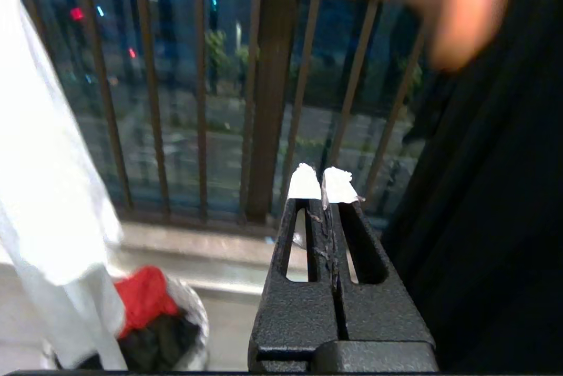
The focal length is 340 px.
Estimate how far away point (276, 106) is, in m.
0.889
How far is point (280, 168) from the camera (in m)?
1.020
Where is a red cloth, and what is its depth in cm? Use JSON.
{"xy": [143, 287], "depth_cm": 88.6}
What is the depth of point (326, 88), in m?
0.858
